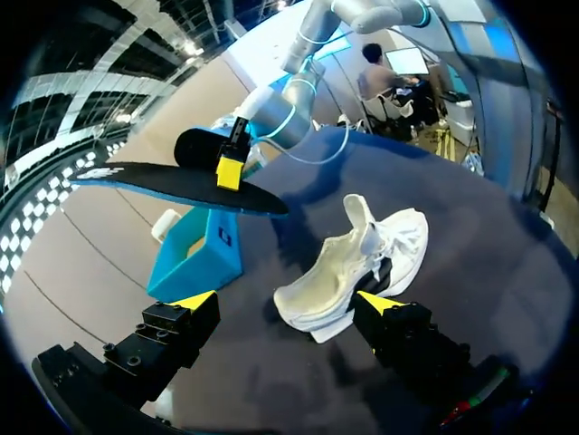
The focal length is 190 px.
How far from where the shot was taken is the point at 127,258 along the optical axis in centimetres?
150.7

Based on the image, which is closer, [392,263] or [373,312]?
[373,312]

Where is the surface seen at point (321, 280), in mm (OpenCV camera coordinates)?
(49, 84, 266)

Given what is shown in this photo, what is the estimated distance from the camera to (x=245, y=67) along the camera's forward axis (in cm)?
145.8

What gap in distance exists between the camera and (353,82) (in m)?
1.478

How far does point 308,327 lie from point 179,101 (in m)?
2.612

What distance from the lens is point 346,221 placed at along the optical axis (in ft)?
1.420

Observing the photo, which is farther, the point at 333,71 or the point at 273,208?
the point at 333,71

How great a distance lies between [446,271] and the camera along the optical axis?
0.748ft

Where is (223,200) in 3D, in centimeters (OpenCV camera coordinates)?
(-5.4, -1.8, 15.4)

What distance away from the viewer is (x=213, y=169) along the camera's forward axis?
264mm

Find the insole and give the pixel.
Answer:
(173, 181)

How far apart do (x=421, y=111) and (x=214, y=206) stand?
2495 mm

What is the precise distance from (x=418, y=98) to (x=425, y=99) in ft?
0.584

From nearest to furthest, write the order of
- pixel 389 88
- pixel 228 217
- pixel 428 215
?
pixel 428 215
pixel 228 217
pixel 389 88

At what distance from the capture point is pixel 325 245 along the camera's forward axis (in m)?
0.267

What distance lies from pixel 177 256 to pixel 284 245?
50.6 centimetres

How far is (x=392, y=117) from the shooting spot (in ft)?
5.340

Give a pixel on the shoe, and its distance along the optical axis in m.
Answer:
(362, 263), 0.226 m
